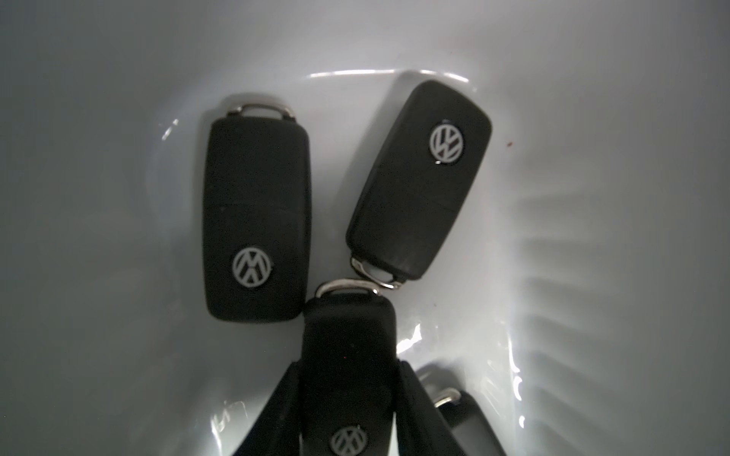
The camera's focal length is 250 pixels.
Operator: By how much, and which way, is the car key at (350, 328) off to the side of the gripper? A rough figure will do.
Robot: 1mm left
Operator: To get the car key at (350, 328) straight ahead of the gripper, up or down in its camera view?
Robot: up
